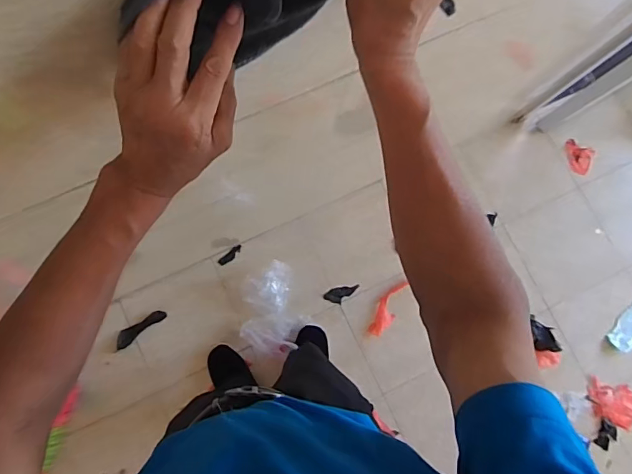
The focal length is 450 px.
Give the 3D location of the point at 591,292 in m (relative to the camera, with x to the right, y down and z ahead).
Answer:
(0.797, 0.163, 1.373)

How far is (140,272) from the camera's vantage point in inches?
47.45

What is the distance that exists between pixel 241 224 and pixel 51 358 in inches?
39.18

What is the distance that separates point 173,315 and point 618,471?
125.5 centimetres

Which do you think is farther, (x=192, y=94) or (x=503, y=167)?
(x=503, y=167)

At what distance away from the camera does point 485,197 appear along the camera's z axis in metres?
1.433

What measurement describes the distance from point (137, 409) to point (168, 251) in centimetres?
41.9

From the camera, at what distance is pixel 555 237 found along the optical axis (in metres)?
1.400

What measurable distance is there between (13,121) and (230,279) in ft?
3.173

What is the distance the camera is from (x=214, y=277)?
1.268 meters

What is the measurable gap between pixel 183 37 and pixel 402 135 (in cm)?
16.8

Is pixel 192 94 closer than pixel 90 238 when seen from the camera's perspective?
Yes

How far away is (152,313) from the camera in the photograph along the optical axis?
120.3 cm

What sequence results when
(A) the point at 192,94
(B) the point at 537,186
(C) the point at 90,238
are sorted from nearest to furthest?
(A) the point at 192,94 → (C) the point at 90,238 → (B) the point at 537,186

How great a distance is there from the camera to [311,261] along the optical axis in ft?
4.355

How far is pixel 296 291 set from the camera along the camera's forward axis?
4.326 feet

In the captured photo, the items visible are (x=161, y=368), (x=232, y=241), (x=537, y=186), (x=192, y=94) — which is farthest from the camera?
(x=537, y=186)

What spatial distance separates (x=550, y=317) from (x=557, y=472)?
1255 mm

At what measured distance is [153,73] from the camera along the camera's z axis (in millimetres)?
291

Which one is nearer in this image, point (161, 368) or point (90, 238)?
point (90, 238)

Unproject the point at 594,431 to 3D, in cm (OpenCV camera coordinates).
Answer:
(74.5, 52.5, 127.1)

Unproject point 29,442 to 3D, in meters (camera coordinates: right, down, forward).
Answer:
(-0.192, 0.137, 0.287)

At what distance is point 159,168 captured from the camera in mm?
325
